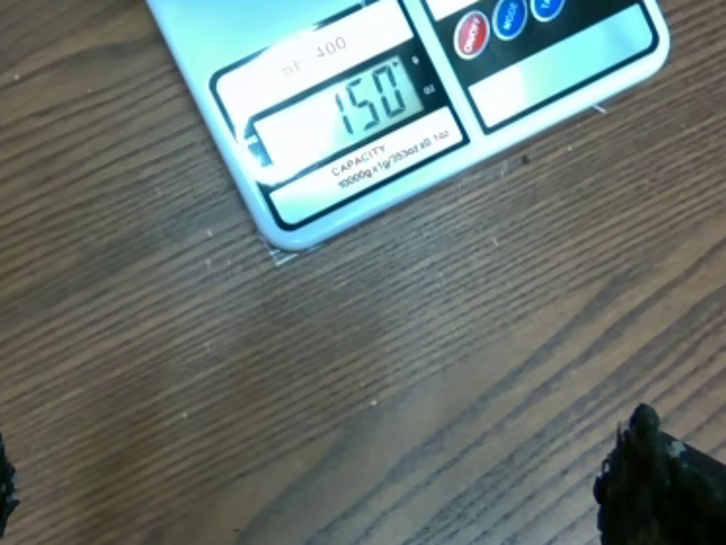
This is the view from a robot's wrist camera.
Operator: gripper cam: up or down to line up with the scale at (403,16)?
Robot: up
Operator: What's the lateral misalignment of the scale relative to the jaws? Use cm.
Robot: right 2.7
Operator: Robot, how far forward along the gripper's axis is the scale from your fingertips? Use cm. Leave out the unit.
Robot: 14.4
